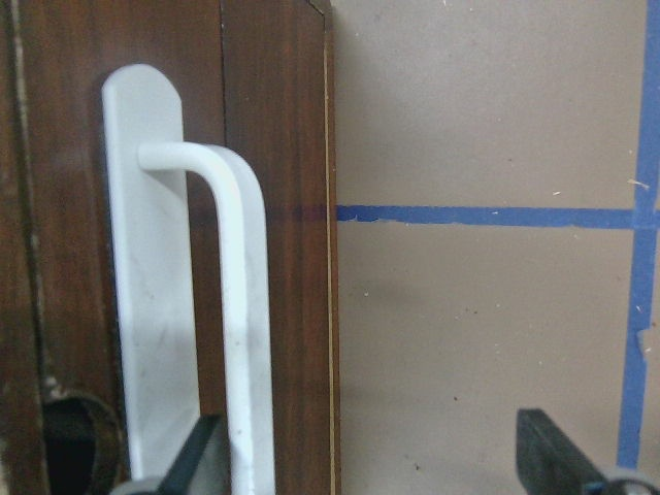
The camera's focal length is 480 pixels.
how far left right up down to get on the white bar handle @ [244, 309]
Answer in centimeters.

3 cm left / 5 cm up

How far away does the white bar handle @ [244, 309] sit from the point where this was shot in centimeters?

12 cm

